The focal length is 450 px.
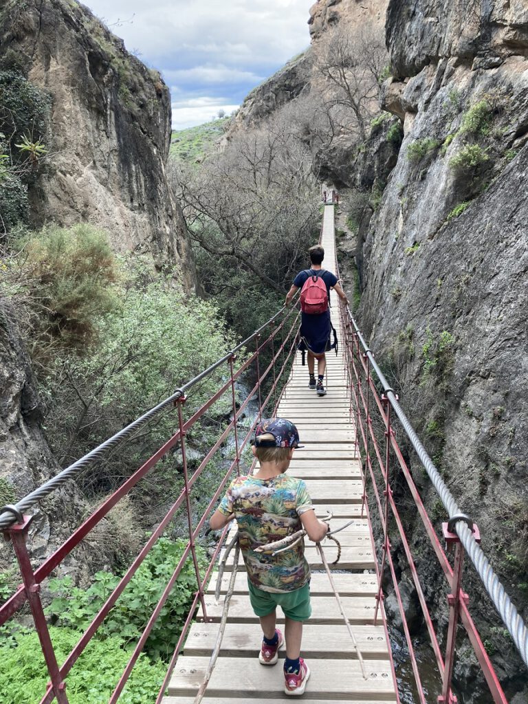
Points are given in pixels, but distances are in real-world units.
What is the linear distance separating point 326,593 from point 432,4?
12184 millimetres

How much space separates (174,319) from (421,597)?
24.8ft

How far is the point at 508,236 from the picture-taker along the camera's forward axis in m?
5.65

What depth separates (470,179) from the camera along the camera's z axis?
726 centimetres

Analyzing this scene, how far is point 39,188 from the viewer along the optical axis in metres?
10.1

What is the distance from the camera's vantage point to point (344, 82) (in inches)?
1009

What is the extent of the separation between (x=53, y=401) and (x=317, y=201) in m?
16.8

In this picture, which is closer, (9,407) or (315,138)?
(9,407)

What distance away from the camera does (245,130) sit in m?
38.1

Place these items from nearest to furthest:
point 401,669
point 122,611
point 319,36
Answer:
point 122,611, point 401,669, point 319,36

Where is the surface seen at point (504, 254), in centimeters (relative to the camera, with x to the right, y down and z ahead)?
(301, -123, 558)

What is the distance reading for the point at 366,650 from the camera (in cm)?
216

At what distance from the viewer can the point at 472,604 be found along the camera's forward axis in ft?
15.5

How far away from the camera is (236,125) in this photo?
43.1 metres

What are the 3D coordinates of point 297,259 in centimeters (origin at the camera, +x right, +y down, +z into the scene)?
(145, -403, 1941)

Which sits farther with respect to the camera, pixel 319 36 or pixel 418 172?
pixel 319 36

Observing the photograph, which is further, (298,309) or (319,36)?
(319,36)

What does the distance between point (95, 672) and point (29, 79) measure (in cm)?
1215

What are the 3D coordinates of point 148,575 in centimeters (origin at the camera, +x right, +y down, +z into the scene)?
(-94, 181, 362)

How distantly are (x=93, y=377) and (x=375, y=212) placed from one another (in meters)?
10.9

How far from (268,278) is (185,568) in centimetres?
1532

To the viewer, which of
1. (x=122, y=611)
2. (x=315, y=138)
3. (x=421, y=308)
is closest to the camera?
(x=122, y=611)

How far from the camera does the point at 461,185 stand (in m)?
7.46
